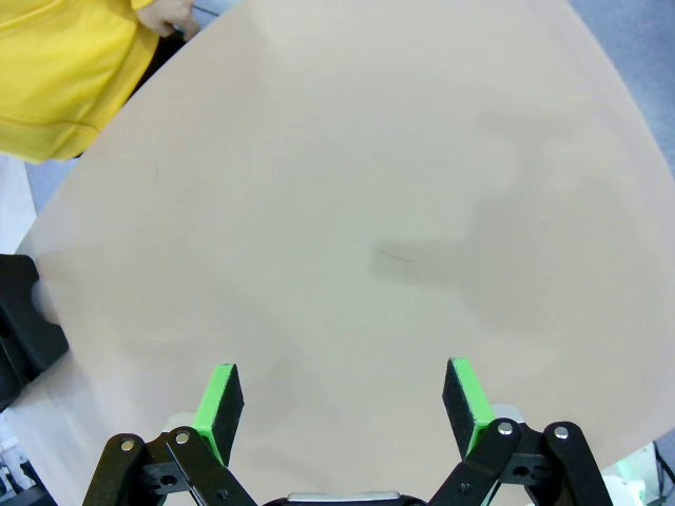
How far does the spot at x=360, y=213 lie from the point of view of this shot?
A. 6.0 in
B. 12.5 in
B.
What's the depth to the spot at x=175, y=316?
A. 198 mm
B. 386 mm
B.
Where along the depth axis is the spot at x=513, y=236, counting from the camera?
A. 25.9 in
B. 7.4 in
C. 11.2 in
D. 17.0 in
C.
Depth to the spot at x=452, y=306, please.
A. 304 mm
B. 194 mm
A.
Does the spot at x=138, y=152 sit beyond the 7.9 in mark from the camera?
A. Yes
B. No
A.
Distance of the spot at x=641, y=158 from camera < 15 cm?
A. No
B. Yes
A.
